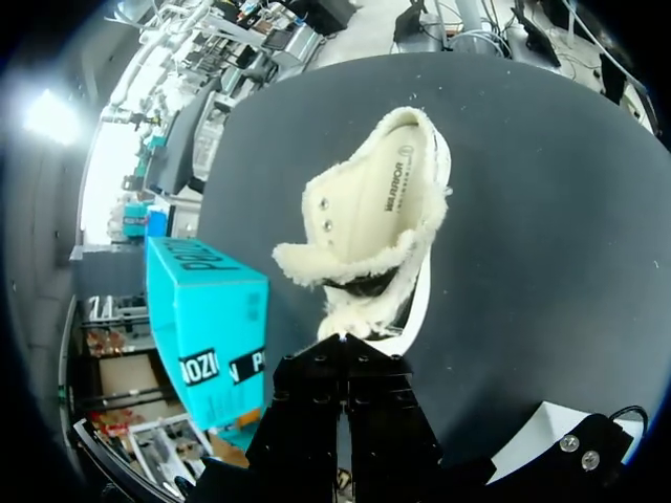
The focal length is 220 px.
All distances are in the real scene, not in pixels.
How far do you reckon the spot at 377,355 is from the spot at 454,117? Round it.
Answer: Estimated: 25 centimeters.
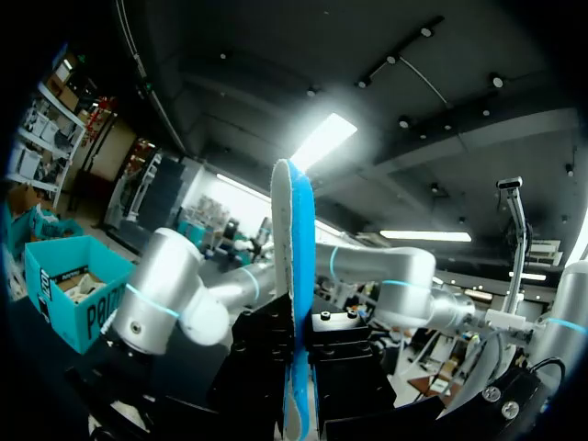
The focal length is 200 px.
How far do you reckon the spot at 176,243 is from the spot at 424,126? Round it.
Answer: Estimated: 254 centimeters.
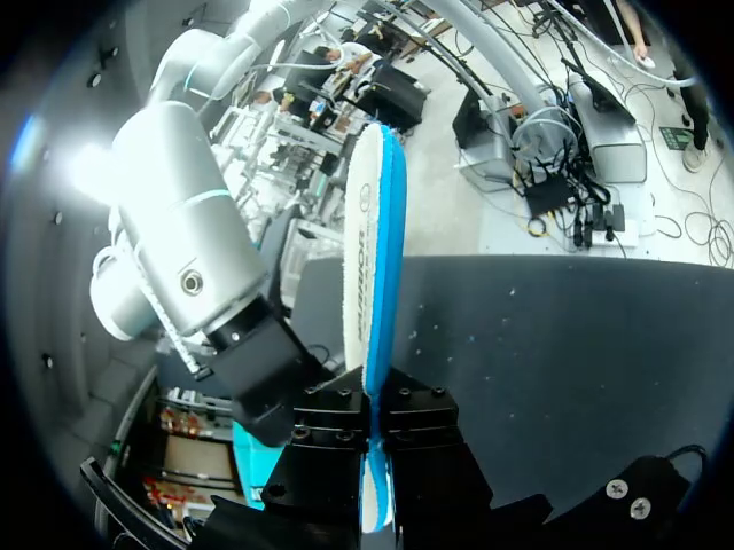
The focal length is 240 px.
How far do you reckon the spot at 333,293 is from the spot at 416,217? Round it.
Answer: Estimated: 115 centimeters.
